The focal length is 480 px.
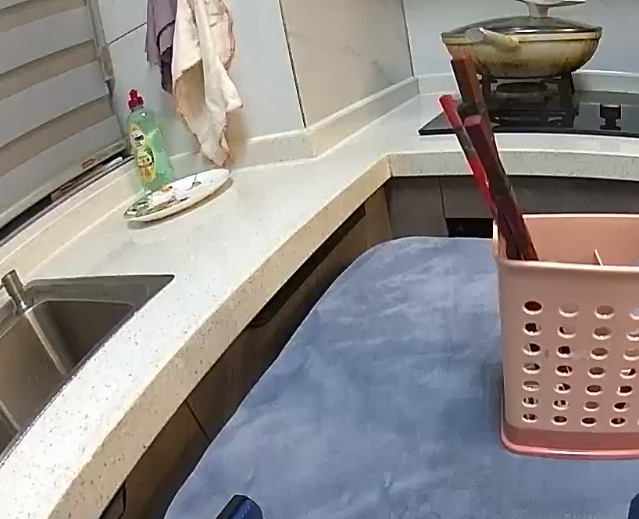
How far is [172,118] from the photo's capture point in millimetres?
937

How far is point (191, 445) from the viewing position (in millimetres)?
416

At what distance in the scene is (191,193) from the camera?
82.4 centimetres

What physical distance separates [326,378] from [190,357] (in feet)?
0.401

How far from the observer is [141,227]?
77.3 cm

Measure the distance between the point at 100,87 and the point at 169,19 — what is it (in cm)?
27.9

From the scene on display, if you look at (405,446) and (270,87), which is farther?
(270,87)

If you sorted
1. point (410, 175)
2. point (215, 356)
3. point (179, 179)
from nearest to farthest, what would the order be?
1. point (215, 356)
2. point (410, 175)
3. point (179, 179)

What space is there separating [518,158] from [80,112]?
2.834 feet

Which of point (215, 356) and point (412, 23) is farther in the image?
point (412, 23)

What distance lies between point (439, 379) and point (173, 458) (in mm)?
245

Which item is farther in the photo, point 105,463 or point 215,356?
point 215,356

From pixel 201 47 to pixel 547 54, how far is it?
1.964ft

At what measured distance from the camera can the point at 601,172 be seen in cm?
60.0

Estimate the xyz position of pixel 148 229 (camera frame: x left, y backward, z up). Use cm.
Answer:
(28.2, -75.5, 5.9)

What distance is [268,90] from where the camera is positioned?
811 mm

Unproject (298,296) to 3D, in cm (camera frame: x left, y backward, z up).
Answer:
(2.4, -55.7, -4.2)

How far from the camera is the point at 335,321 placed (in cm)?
46.9

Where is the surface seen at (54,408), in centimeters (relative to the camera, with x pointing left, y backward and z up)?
(24.9, -37.6, -11.6)

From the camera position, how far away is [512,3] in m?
1.027

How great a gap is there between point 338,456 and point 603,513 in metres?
0.184

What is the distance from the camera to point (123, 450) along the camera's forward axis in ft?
1.099

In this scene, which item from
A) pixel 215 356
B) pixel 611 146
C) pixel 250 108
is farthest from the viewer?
pixel 250 108
